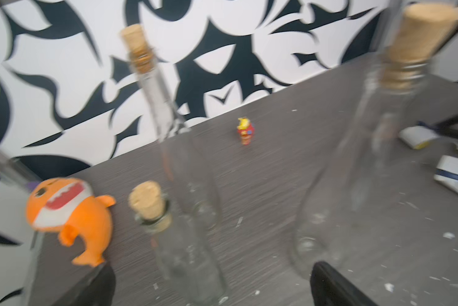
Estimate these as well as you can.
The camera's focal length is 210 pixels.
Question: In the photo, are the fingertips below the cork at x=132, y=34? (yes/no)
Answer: Yes.

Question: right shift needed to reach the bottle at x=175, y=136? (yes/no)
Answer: no

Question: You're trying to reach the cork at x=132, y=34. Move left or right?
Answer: Left!

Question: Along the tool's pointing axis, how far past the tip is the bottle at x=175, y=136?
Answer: 18.5 cm ahead.

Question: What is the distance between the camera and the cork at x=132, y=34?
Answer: Maybe 19.0 cm.

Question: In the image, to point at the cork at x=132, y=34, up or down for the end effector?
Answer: Up, in the image.

